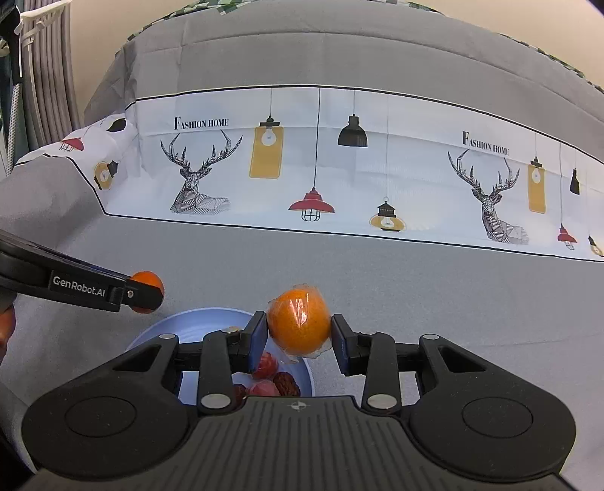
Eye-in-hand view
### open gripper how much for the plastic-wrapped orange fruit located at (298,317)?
3.1cm

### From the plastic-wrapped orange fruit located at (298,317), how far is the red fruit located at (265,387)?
13.1cm

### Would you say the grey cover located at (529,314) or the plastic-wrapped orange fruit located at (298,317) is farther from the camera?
the grey cover

